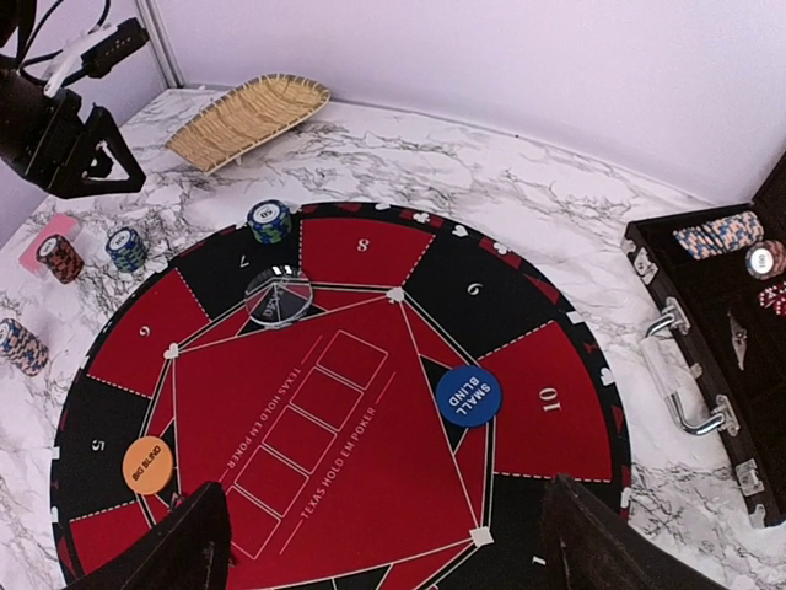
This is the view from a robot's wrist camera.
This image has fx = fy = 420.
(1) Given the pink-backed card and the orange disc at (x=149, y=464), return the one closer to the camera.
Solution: The orange disc.
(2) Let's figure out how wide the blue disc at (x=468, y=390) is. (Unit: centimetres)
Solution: 4.7 cm.
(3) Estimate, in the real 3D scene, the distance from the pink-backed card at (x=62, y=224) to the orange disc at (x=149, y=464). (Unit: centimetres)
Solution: 37.4 cm.
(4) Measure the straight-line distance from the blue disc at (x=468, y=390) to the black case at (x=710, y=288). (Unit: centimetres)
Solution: 25.1 cm.
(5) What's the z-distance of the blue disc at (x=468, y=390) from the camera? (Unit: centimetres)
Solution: 30.1 cm.
